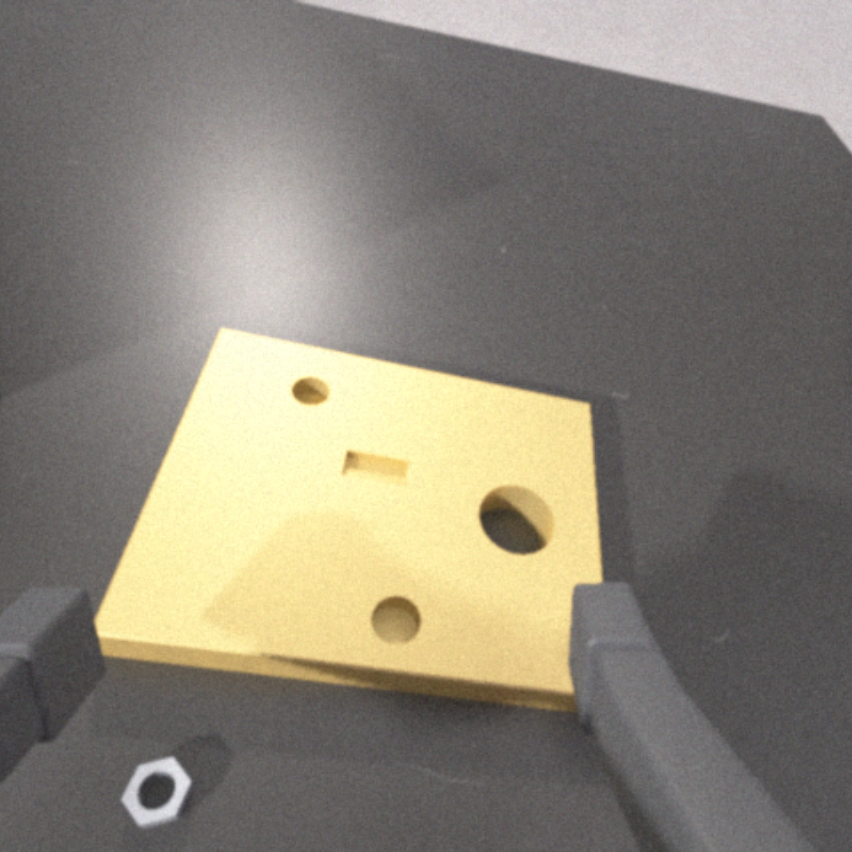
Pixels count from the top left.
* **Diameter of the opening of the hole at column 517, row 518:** 0.020 m
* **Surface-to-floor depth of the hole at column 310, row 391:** 0.007 m
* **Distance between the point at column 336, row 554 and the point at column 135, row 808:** 0.056 m
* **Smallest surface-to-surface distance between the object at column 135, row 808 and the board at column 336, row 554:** 0.018 m
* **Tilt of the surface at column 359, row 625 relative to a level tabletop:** 0°
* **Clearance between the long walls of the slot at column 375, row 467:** 0.008 m
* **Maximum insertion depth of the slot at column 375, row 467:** 0.003 m
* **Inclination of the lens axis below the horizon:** 52°
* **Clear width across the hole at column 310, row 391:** 0.010 m
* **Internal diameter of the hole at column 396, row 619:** 0.011 m
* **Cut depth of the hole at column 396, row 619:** 0.006 m
